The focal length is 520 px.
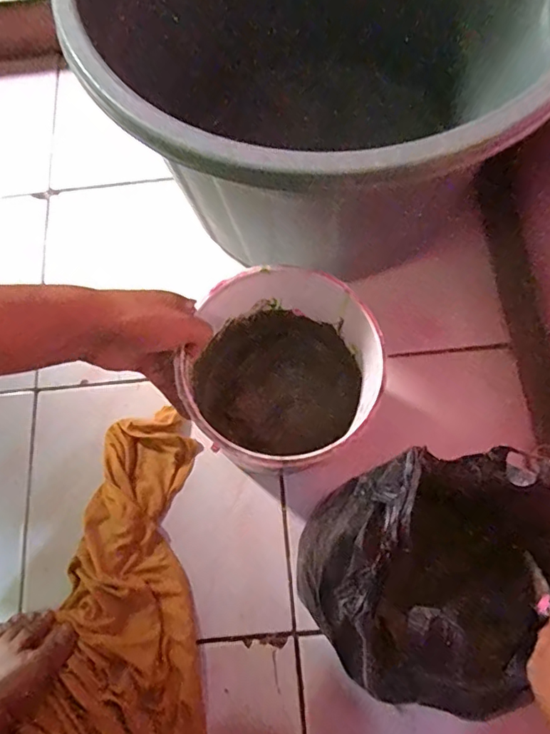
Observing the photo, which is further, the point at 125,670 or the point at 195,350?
the point at 125,670

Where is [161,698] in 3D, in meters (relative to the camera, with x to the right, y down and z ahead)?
(-0.118, 0.343, 0.538)

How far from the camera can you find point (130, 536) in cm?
57.8

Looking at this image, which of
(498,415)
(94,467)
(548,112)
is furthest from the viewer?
(94,467)

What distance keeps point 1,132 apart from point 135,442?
651 millimetres

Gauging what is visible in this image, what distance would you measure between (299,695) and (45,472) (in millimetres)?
394

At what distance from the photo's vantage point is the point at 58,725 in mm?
524

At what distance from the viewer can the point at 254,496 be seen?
617mm

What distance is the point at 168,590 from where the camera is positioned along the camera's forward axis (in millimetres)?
571

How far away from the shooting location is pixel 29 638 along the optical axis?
55.1cm

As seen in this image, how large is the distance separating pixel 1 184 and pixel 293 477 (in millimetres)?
757

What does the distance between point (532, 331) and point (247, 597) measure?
46.1 cm

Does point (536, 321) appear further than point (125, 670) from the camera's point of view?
Yes

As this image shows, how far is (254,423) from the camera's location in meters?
0.595

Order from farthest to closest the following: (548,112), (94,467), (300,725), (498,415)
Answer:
(94,467)
(498,415)
(300,725)
(548,112)

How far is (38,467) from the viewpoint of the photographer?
650 millimetres

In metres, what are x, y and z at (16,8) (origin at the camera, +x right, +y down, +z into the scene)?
(-0.414, -0.573, 0.831)

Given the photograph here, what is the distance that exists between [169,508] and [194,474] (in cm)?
4.8

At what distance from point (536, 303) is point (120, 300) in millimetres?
498

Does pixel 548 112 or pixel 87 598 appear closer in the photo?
pixel 548 112

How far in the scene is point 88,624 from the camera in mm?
557

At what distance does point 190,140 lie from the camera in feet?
1.315

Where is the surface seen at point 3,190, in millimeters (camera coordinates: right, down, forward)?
(-490, -318, 937)
